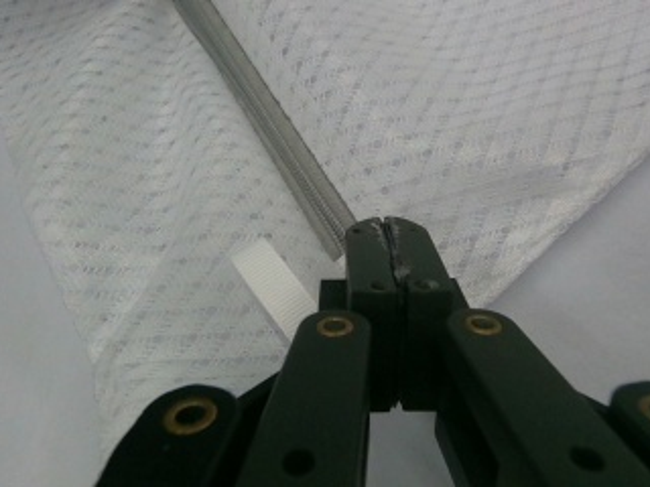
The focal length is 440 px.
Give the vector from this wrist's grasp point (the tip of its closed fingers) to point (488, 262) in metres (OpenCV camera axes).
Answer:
(0.017, -0.004, -0.021)

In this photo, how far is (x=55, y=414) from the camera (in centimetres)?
12.8

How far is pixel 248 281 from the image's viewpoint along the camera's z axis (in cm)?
9.6

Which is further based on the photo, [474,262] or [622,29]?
[622,29]

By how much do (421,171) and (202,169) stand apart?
62 millimetres

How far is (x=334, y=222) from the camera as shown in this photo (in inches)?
4.20

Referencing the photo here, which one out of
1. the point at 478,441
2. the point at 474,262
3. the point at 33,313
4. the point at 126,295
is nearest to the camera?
the point at 478,441

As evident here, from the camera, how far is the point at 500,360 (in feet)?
0.196

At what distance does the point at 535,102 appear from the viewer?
11.4 cm

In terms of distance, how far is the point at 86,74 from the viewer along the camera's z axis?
16.6cm

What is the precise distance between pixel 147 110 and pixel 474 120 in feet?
0.359

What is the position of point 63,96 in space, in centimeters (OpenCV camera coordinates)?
(-9.2, -5.2, 16.2)

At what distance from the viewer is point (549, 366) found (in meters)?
0.058

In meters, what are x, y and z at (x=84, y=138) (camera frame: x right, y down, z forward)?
(-0.076, -0.033, 0.145)

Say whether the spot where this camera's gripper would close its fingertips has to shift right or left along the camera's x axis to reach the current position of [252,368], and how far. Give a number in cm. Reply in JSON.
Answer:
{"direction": "left", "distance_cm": 3.2}

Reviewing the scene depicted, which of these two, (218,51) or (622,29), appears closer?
(622,29)

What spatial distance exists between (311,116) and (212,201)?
0.120ft

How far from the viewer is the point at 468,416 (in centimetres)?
6.5

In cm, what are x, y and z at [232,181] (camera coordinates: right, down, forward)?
(-2.4, -1.7, 12.0)

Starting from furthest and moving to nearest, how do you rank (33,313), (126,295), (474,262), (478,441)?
(33,313) > (126,295) > (474,262) > (478,441)

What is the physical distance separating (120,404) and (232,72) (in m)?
0.105

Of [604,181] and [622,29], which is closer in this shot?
[604,181]

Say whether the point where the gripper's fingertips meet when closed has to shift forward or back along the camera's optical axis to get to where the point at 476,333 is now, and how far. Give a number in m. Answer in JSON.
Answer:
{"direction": "back", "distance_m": 0.046}

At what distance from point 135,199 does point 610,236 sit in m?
0.128

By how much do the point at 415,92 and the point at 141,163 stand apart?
86mm

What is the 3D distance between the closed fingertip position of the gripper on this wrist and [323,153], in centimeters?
3.7

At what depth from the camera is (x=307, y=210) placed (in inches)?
4.33
